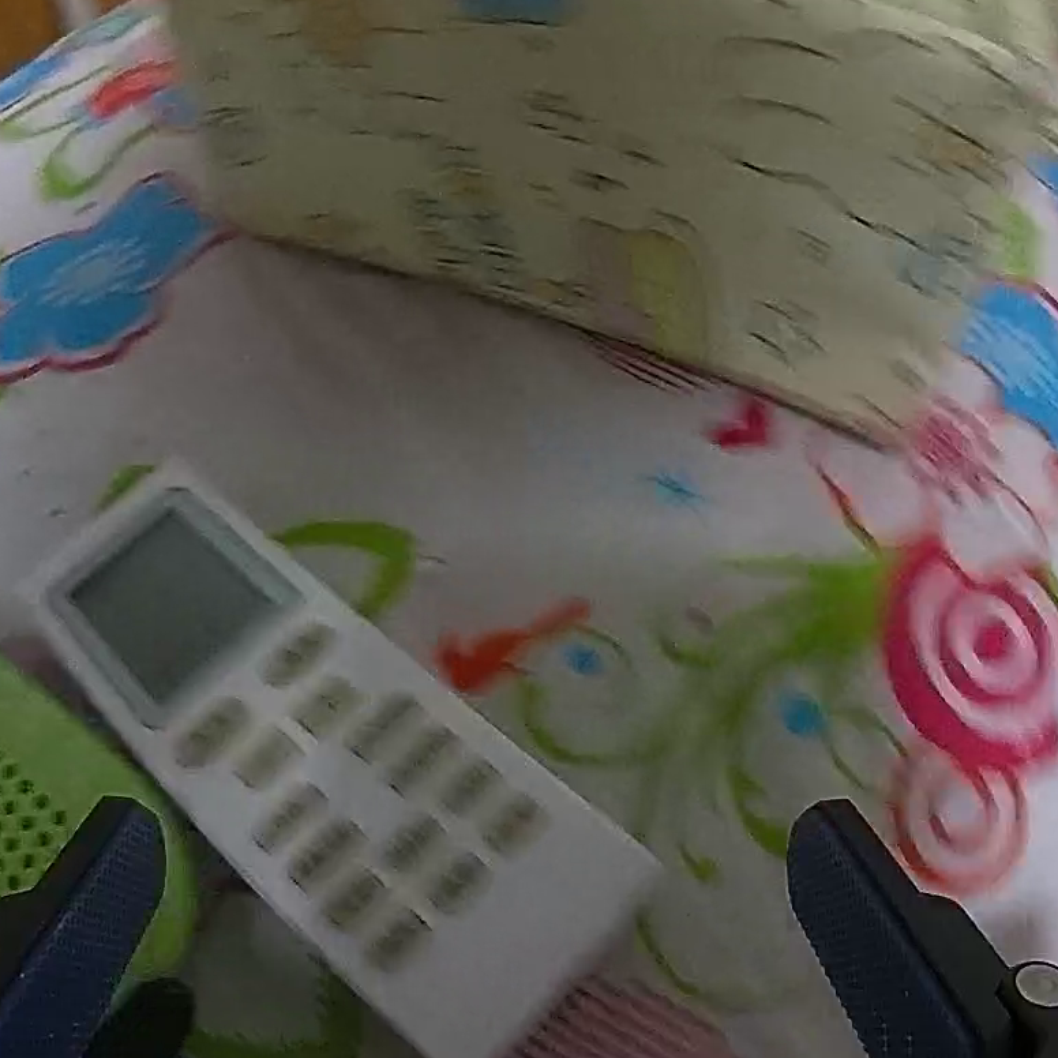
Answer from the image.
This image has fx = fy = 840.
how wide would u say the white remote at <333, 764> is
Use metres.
about 0.043m
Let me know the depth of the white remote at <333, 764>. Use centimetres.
about 12.5cm
